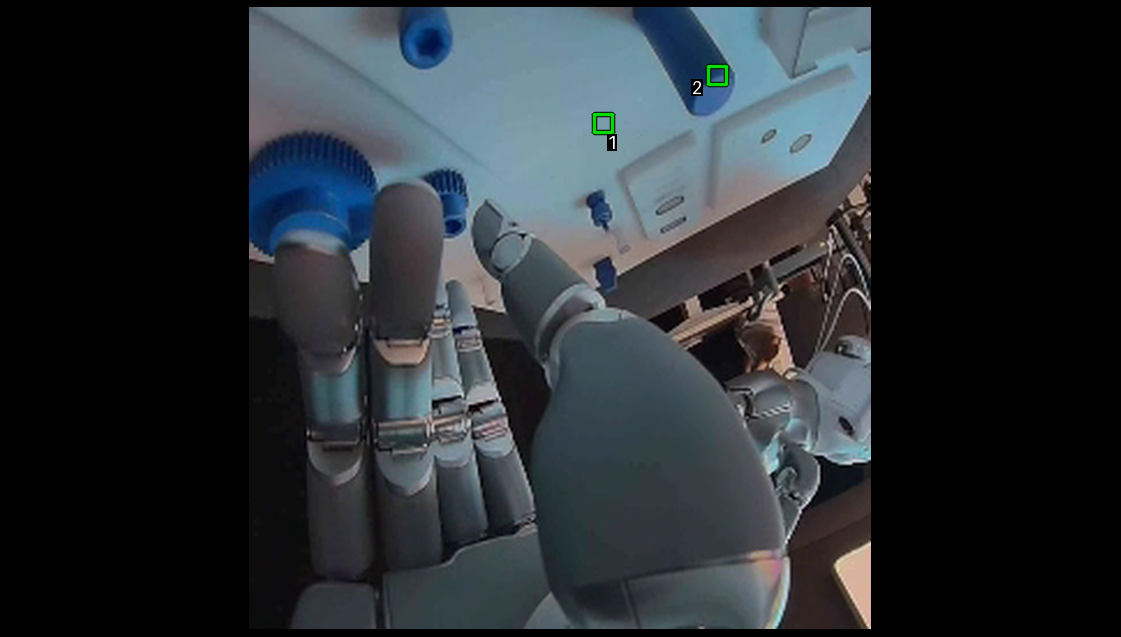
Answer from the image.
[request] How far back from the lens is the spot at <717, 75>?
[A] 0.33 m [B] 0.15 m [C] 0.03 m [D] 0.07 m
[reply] [D] 0.07 m
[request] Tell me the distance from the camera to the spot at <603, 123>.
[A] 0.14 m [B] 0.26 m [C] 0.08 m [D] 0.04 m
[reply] [A] 0.14 m
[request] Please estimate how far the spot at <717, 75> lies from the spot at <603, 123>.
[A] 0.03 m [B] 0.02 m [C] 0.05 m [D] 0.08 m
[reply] [D] 0.08 m
